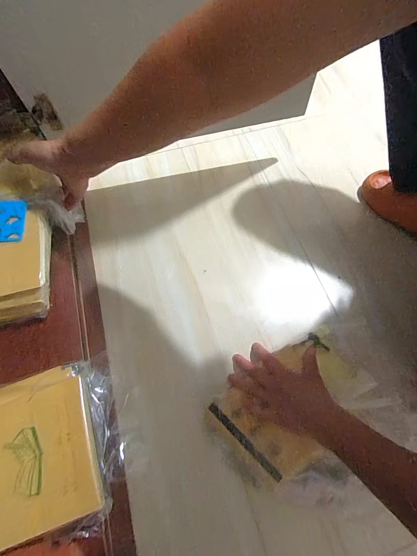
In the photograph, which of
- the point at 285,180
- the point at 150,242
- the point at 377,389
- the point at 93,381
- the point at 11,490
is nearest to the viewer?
the point at 11,490

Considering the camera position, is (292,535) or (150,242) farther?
(150,242)

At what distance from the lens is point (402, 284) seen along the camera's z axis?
0.53 m

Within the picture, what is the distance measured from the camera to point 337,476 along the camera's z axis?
0.38 metres

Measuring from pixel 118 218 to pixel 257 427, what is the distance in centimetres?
50.7

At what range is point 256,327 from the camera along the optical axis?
51.5 cm

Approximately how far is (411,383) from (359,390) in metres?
0.08

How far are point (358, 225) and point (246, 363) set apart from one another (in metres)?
0.38

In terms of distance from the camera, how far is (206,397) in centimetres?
45.5

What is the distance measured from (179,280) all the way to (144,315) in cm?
9.3

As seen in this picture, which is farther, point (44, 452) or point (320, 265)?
point (320, 265)

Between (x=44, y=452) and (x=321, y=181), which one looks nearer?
(x=44, y=452)

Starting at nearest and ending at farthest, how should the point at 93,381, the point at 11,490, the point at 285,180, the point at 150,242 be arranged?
the point at 11,490 → the point at 93,381 → the point at 150,242 → the point at 285,180

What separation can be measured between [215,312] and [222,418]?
181 mm

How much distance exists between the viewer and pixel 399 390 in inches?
16.46

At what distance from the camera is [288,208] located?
63.3cm

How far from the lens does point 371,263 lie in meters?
0.57

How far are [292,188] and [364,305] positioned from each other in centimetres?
29.5

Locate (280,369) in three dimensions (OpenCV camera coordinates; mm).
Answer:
(118, 146, 466)

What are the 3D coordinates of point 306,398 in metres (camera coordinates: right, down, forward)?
(0.146, 0.176, 0.428)

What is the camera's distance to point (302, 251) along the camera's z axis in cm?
59.8

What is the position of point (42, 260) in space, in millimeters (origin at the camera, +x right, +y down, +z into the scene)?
(-235, -26, 414)

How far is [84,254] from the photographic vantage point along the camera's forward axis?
487mm
